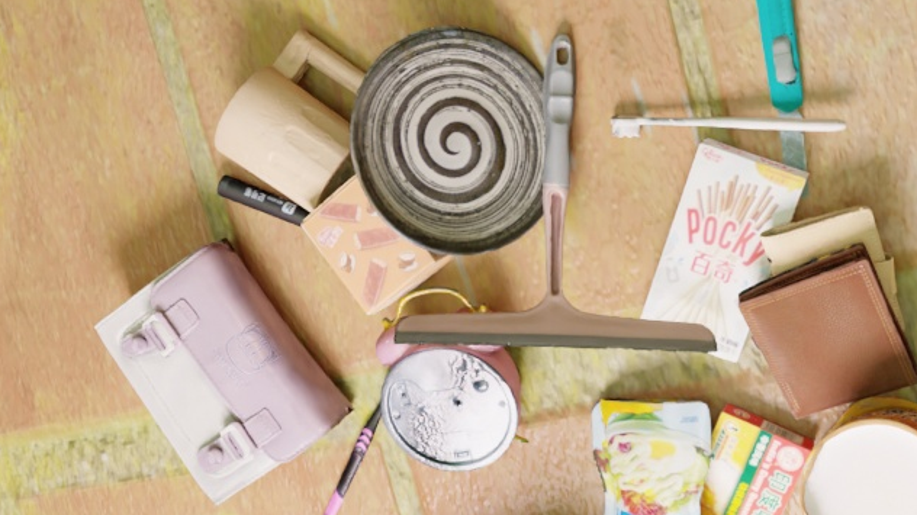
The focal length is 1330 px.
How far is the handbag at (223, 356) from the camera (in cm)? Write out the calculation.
Opposite edges: (161, 274), (290, 461)
Physical size ≈ 20.2 cm
Size in the image = √((290 - 161)² + (461 - 274)²) = 227 px
Distance = focal length · physical size / size in the image = 1330 · 20.2 / 227 = 118.4 cm
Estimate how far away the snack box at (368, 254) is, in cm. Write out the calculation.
Opposite edges: (334, 191), (412, 291)
Physical size ≈ 10.4 cm
Size in the image = √((412 - 334)² + (291 - 191)²) = 127 px
Distance = focal length · physical size / size in the image = 1330 · 10.4 / 127 = 108.9 cm
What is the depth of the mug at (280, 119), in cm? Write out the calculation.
Opposite edges: (347, 58), (260, 183)
Physical size ≈ 12.7 cm
Size in the image = √((347 - 260)² + (183 - 58)²) = 152 px
Distance = focal length · physical size / size in the image = 1330 · 12.7 / 152 = 111.1 cm
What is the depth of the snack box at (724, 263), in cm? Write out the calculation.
Opposite edges: (780, 162), (712, 353)
Physical size ≈ 15.8 cm
Size in the image = √((780 - 712)² + (353 - 162)²) = 203 px
Distance = focal length · physical size / size in the image = 1330 · 15.8 / 203 = 103.5 cm
